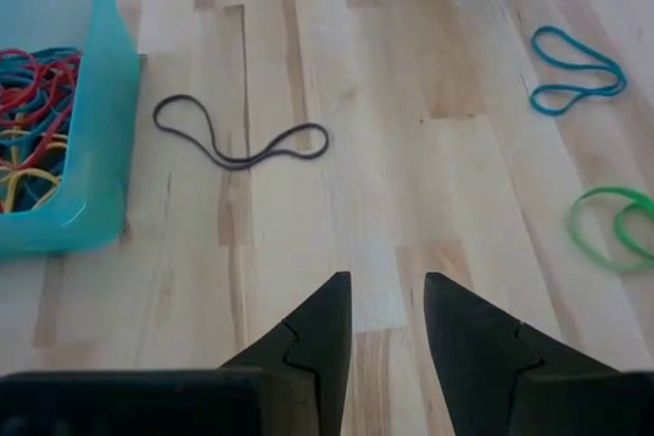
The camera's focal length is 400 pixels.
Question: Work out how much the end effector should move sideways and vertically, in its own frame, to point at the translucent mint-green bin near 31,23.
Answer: Move 0.251 m left and 0.094 m up.

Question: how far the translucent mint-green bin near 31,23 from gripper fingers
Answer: 0.351 m away.

